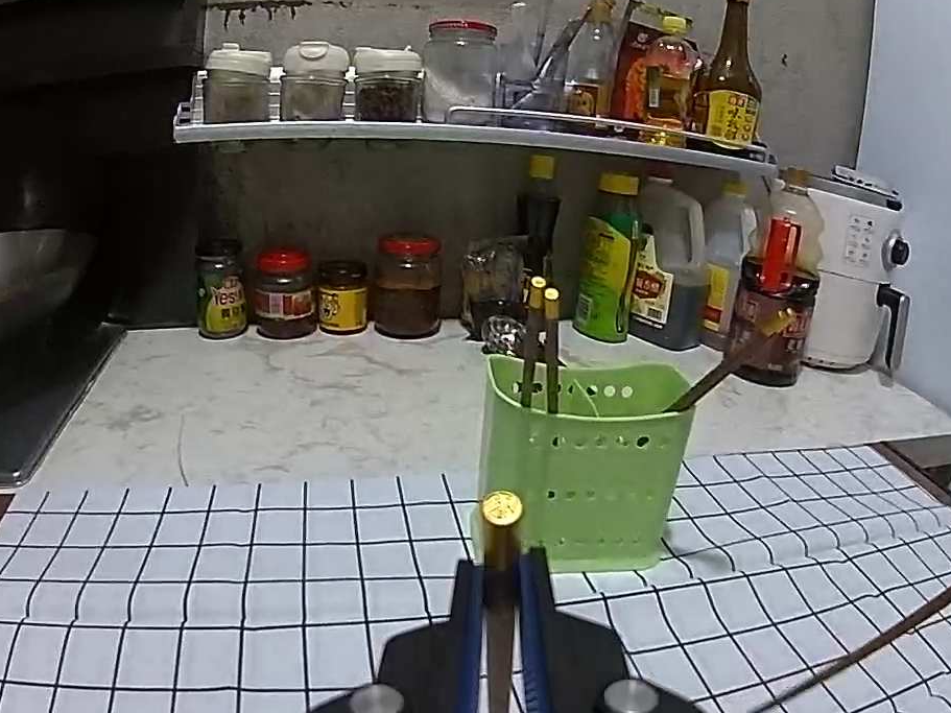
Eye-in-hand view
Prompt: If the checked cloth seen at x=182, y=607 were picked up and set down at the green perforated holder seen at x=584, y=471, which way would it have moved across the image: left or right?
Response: Right.

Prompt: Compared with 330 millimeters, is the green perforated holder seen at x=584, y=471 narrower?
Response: Yes.

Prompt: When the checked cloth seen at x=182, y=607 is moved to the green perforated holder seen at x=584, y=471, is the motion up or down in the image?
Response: Up.

